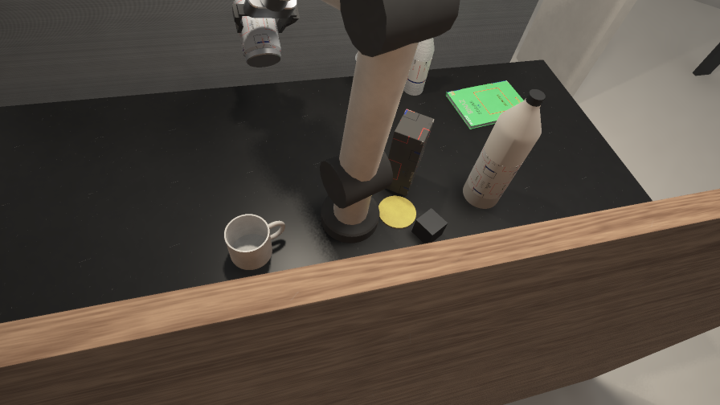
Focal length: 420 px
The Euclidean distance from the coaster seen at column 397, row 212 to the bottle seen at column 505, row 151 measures 11 inches.
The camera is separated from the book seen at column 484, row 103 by 47 inches.
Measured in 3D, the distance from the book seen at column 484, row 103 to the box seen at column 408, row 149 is 18 inches.
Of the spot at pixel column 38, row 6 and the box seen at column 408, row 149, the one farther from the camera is the spot at pixel column 38, row 6.
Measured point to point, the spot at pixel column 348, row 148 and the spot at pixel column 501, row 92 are 29 inches apart.
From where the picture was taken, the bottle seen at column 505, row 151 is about 33 inches away.
